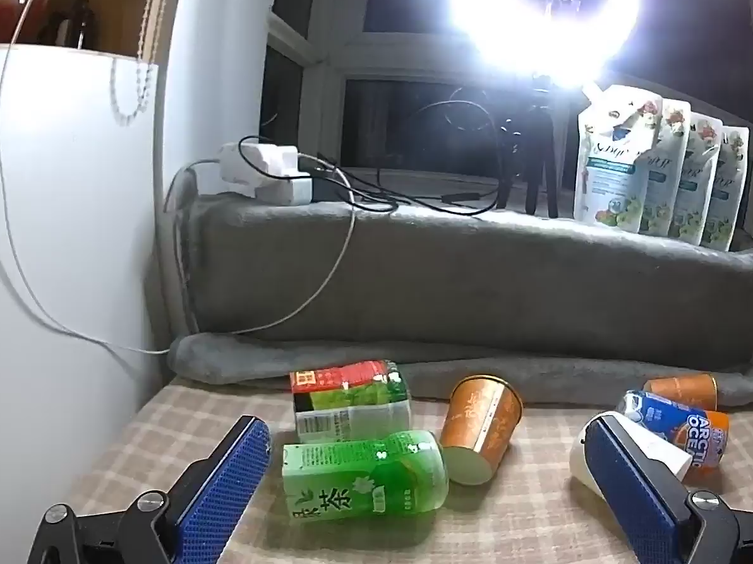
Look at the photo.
Width across the orange cup, please. (Unit: centimeters) Tell me briefly.
Answer:
6.0 cm, roughly.
Tell me the distance between the orange cup at (482, 425) and the green bottle at (366, 478). (Unit: centimeters) Tell me briefly.
Answer:
My estimate is 10.9 cm.
Give me the depth of the green bottle. (Unit: centimeters) Tell me briefly.
Answer:
The green bottle sits about 24.9 cm away.
Looking at this photo, what's the depth of the orange cup in centimeters? Tell me briefly.
Answer:
Its depth is about 31.0 cm.
